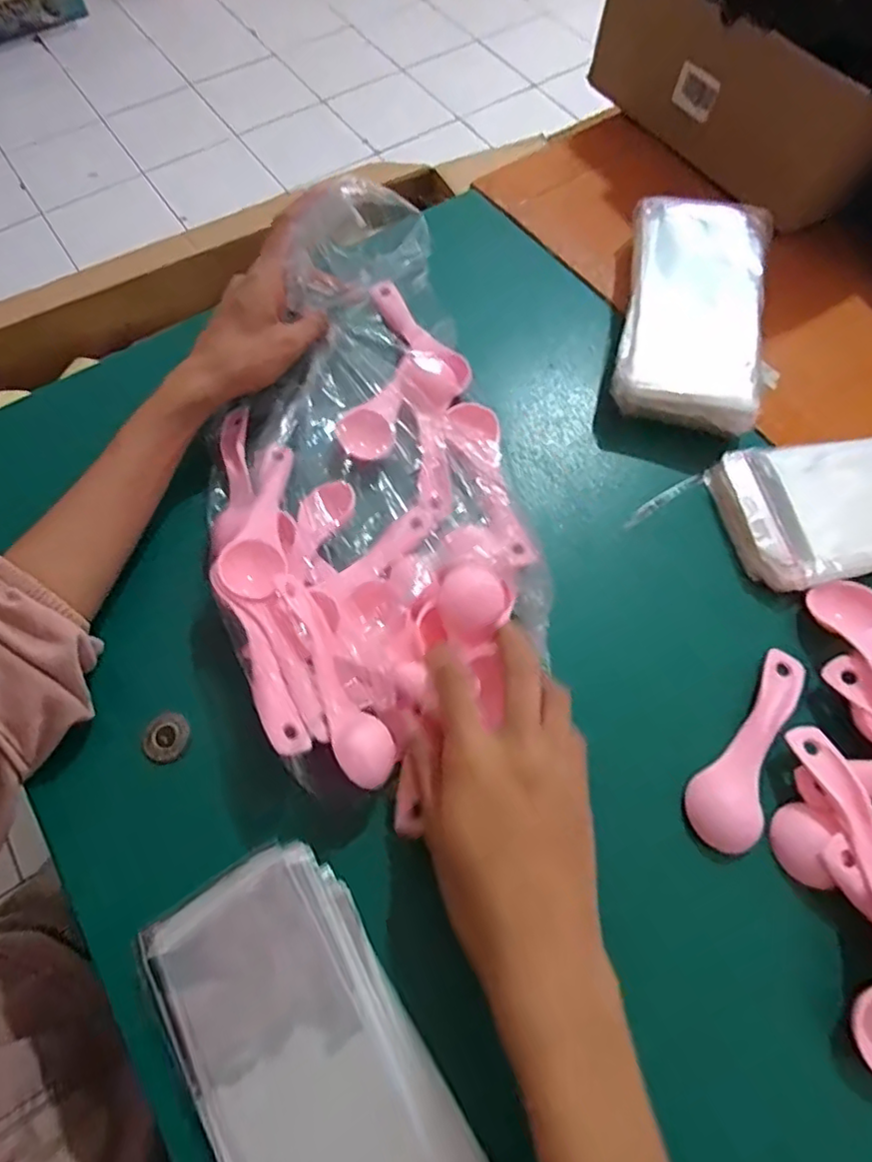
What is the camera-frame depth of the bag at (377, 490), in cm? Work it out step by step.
Opposite edges: (310, 191), (497, 710)
Physical size across the view ≈ 31.0 cm
Apparent size = √((497 - 310)² + (710 - 191)²) = 552 px
Focal length ≈ 610 px
Depth = focal length × physical size / apparent size = 610 × 31.0 / 552 = 34.3 cm
